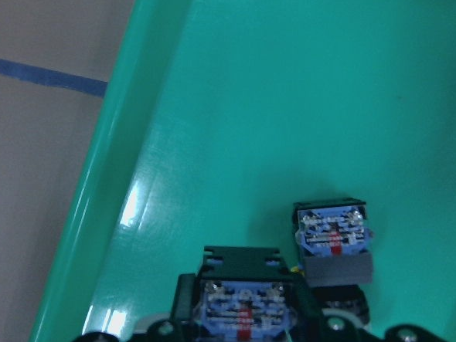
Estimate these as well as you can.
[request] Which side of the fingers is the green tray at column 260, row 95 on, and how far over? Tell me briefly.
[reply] Just about 15 mm right.
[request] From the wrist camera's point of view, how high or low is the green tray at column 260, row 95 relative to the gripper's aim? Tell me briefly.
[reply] A correction of 92 mm up.
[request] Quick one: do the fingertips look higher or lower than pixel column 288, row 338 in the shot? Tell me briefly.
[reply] In the shot, the fingertips appear higher than pixel column 288, row 338.
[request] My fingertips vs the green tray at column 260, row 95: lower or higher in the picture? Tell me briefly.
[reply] In the picture, the fingertips appear lower than the green tray at column 260, row 95.
